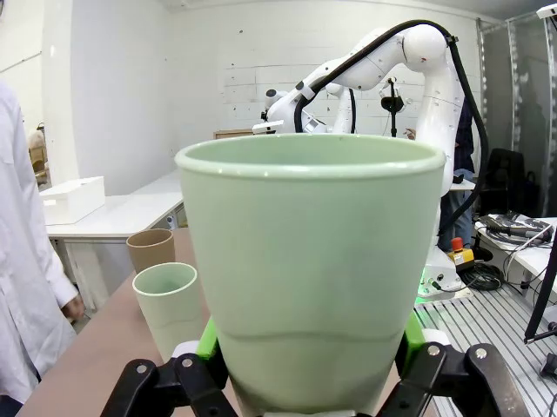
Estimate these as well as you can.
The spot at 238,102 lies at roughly 3.4 m from the camera.
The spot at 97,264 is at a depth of 1.9 m.
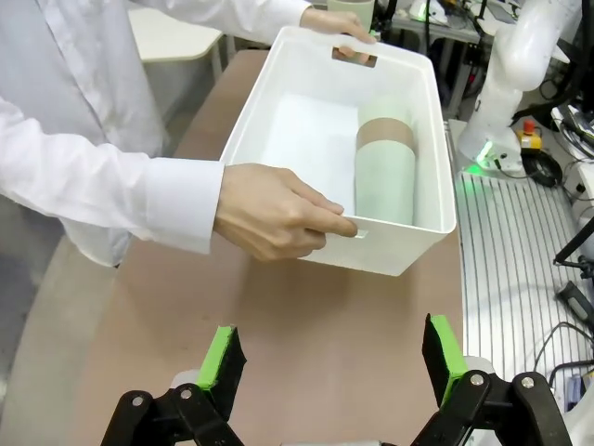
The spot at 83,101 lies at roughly 0.4 m from the camera.
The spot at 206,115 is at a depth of 0.8 m.
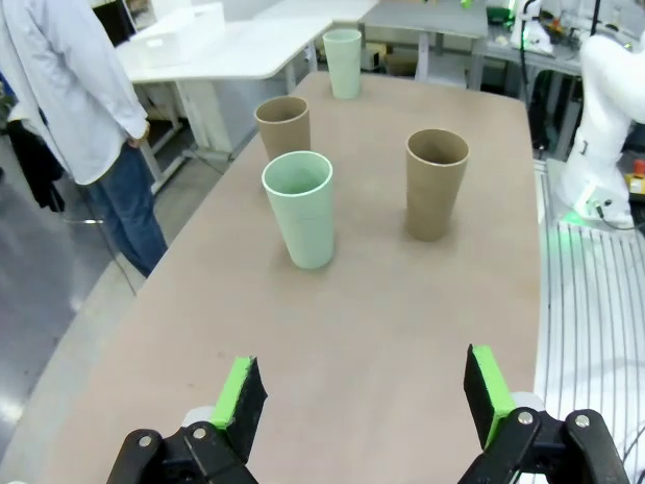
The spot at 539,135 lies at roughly 2.0 m from the camera.
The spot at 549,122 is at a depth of 2.0 m.
